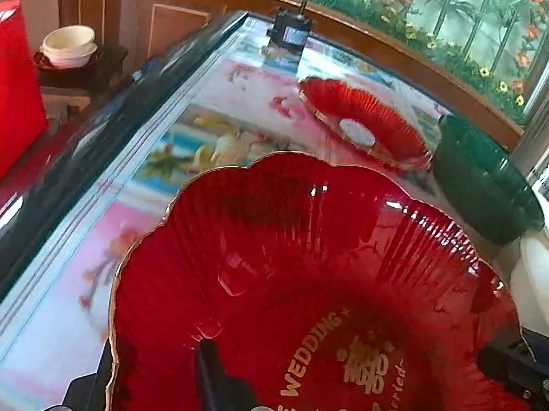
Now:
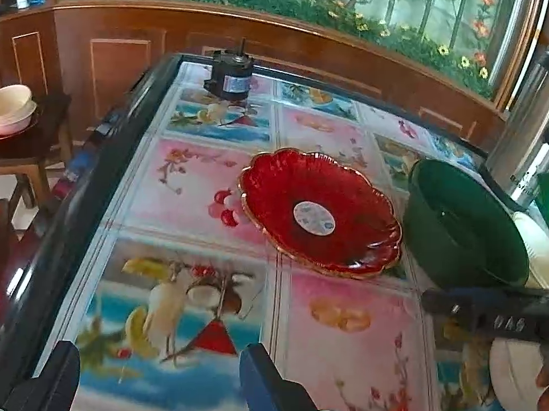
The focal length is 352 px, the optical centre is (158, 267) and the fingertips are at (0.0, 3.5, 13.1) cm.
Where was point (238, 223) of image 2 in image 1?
[293, 118]
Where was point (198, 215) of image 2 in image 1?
[259, 105]
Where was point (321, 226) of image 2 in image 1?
[363, 139]
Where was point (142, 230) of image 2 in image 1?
[210, 103]
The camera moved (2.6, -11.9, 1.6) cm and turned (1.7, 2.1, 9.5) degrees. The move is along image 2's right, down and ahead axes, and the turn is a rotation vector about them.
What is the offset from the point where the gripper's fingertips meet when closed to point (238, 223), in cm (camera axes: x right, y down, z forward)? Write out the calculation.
In image 1: (293, 118)
Lens distortion: too large to triangulate
Depth ≈ 30.0 cm
Right of the camera = (x − centre x) × depth / focal length = (238 − 158) × 30.0 / 352 = 6.8 cm
Down from the camera = (y − centre y) × depth / focal length = (223 − 267) × 30.0 / 352 = -3.8 cm
From the fingertips = (right, down, depth) − fingertips = (6.8, -3.8, 30.0) − (0.0, 3.5, 13.1) = (6.8, -7.3, 16.9) cm
Between the fingers? no
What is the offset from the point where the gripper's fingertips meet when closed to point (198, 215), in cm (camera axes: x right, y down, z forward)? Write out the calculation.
In image 1: (259, 105)
Lens distortion: too large to triangulate
Depth ≈ 30.4 cm
Right of the camera = (x − centre x) × depth / focal length = (198 − 158) × 30.4 / 352 = 3.5 cm
Down from the camera = (y − centre y) × depth / focal length = (215 − 267) × 30.4 / 352 = -4.5 cm
From the fingertips = (right, down, depth) − fingertips = (3.5, -4.5, 30.4) − (0.0, 3.5, 13.1) = (3.5, -8.0, 17.3) cm
Between the fingers? no
